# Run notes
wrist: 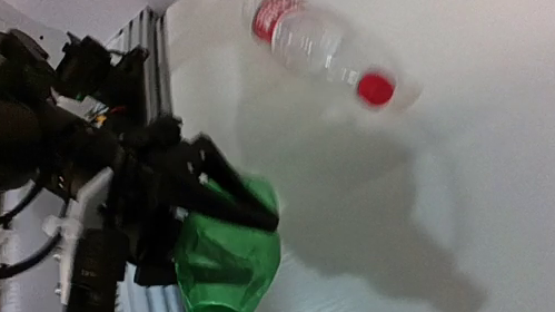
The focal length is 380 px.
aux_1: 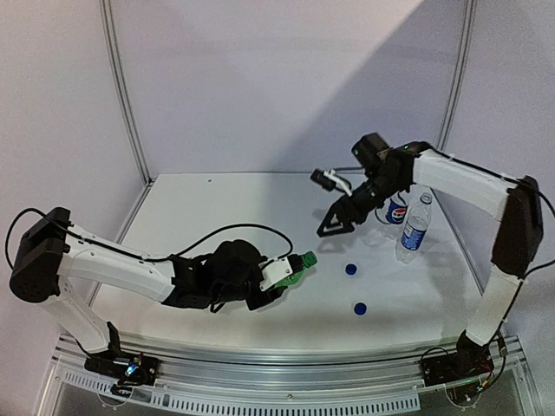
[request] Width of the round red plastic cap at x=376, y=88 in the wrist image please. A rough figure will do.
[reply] roughly 3 centimetres
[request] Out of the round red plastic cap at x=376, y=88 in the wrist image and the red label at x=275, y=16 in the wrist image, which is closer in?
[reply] the round red plastic cap
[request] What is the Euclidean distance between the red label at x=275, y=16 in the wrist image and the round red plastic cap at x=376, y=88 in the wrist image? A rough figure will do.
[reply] roughly 15 centimetres
